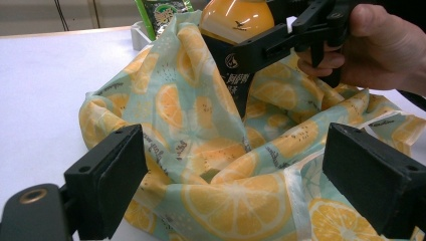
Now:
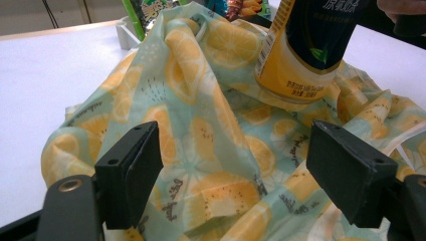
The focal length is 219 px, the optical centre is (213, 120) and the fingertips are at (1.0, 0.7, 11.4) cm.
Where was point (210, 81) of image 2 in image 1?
[211, 65]
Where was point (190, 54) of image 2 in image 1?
[196, 45]
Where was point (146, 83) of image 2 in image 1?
[160, 67]
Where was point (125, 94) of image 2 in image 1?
[144, 74]
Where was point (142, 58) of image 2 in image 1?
[158, 48]
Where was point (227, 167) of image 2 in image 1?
[222, 133]
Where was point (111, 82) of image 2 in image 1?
[131, 68]
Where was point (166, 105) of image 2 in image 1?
[176, 84]
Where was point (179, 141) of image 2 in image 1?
[185, 113]
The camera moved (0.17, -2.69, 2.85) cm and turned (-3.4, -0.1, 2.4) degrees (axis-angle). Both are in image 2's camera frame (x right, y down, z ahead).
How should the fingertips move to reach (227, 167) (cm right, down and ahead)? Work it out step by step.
Same point in image 1: (222, 133)
Lens distortion: small
Corrected for the turn = (222, 133) rotated by (3.4, 0.1, -2.4) degrees = (223, 120)
Shift in y = 120 - 167 = -47 px
Pixels from centre = 120 - 120 = 0 px
Depth = (focal length * move down - pixels from centre * move ahead) / shift = (219 * (-2.69) - 0 * 2.85) / (-47) = (-589.11 - 0) / (-47) = -589.11 / (-47) = 12.5 cm
Right of the camera = (x - centre x) * depth / focal length = (227 - 213) * 12.5 / 219 = 0.8 cm
Down from the camera = (y - centre y) * depth / focal length = (167 - 120) * 12.5 / 219 = 2.7 cm
Offset = (right, down, depth) - fingertips = (0.8, 2.7, 12.5) - (1.0, 0.7, 11.4) = (-0.2, 2.0, 1.1) cm
Between the fingers? no
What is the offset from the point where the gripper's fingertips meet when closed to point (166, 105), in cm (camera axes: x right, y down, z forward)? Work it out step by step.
Same point in image 1: (176, 84)
Lens distortion: small
Corrected for the turn = (176, 84) rotated by (3.4, 0.1, -2.4) degrees = (174, 72)
Shift in y = 72 - 105 = -33 px
Pixels from centre = 72 - 120 = -48 px
Depth = (focal length * move down - pixels from centre * move ahead) / shift = (219 * (-2.69) - (-48) * 2.85) / (-33) = (-589.11 - (-136.8)) / (-33) = -452.31 / (-33) = 13.7 cm
Right of the camera = (x - centre x) * depth / focal length = (166 - 213) * 13.7 / 219 = -2.9 cm
Down from the camera = (y - centre y) * depth / focal length = (105 - 120) * 13.7 / 219 = -0.9 cm
Offset = (right, down, depth) - fingertips = (-2.9, -0.9, 13.7) - (1.0, 0.7, 11.4) = (-3.9, -1.6, 2.3) cm
Between the fingers? no
